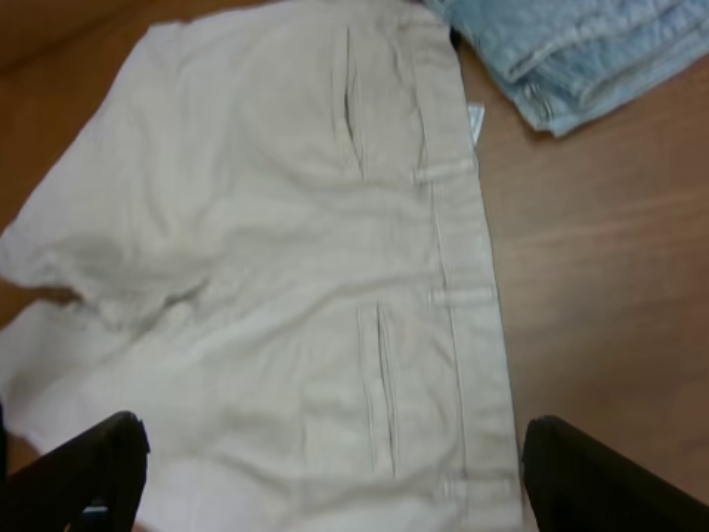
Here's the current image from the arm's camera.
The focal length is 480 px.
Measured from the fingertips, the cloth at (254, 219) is 38.7 cm away.
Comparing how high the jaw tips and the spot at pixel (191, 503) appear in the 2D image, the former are higher.
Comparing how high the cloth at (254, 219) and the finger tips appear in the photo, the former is higher.
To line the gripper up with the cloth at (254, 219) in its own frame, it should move 7.9 cm left and 8.3 cm down.
